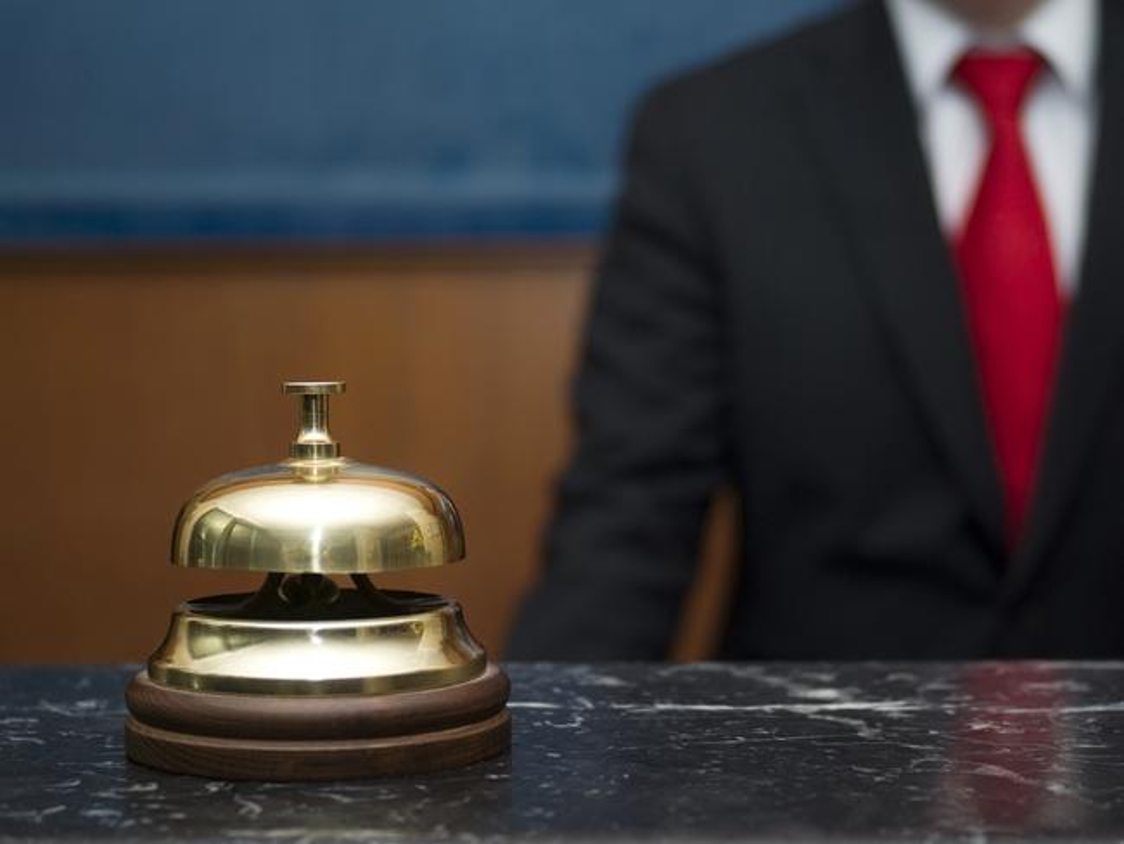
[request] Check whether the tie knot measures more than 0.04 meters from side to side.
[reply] yes
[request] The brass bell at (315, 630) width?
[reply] 0.14 meters
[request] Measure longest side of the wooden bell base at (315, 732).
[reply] 0.13 meters
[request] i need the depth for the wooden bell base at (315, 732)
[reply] 0.94 meters
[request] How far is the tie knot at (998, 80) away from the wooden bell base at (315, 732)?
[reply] 0.92 meters
